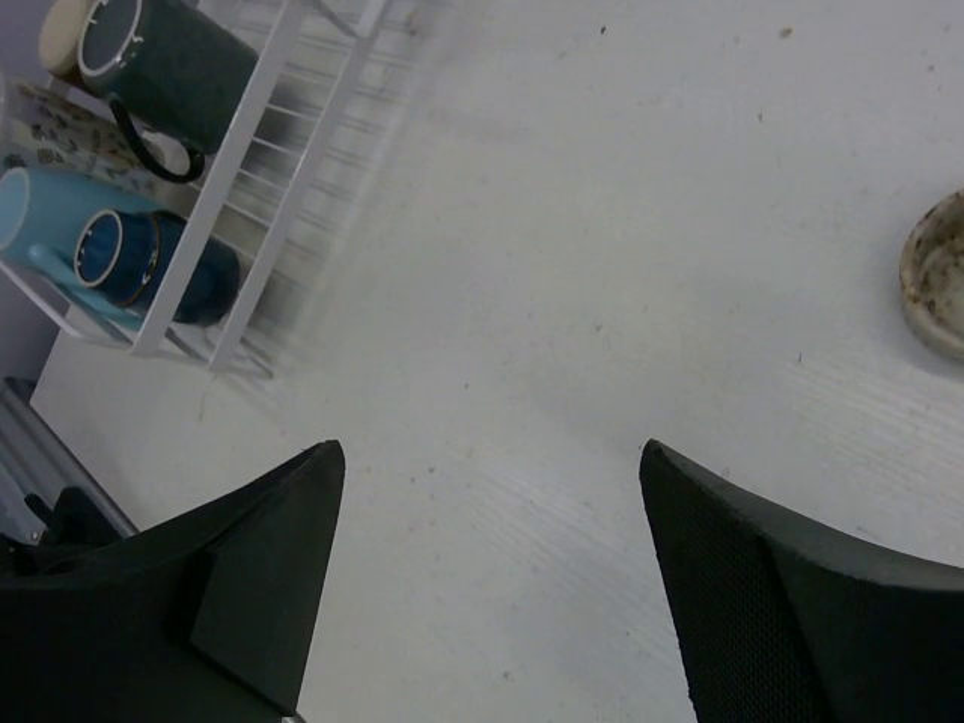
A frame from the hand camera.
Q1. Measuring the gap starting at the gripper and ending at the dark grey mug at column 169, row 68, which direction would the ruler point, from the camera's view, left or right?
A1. left

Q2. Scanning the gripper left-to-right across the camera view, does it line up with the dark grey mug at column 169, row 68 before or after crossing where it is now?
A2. before

